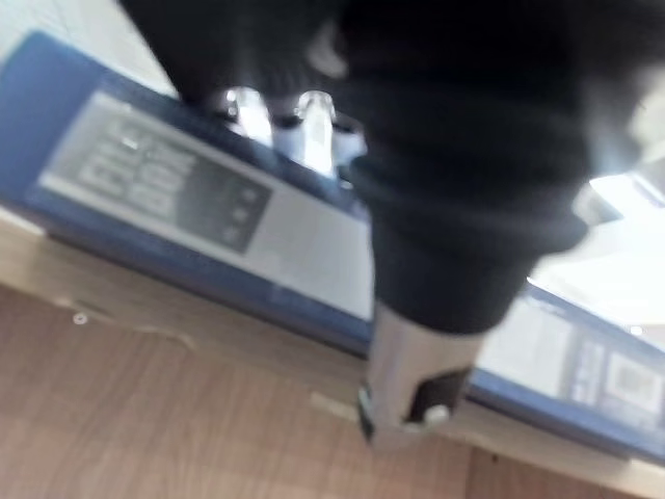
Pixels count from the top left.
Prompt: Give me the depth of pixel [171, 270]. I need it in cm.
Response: Roughly 8.1 centimeters.

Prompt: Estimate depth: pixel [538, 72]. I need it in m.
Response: Roughly 0.040 meters.

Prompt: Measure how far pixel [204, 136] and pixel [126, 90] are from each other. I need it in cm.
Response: Roughly 2.1 centimeters.

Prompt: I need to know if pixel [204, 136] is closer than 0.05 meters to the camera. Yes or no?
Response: No.

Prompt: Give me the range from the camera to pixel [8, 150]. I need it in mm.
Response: Roughly 72 millimeters.

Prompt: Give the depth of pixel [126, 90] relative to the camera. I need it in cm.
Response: Roughly 8.0 centimeters.

